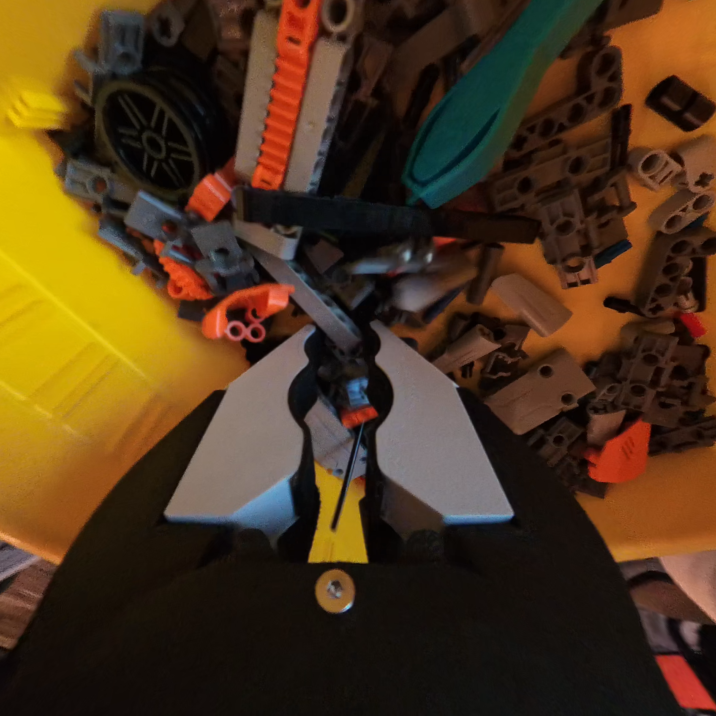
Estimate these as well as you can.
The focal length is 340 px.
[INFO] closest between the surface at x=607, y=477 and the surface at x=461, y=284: The surface at x=461, y=284
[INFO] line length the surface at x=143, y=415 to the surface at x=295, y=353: 6 cm
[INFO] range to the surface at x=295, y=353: 11 cm
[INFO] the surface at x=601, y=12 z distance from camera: 9 cm
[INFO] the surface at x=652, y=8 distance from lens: 9 cm
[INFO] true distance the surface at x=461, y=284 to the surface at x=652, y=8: 8 cm
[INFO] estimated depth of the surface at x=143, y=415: 11 cm
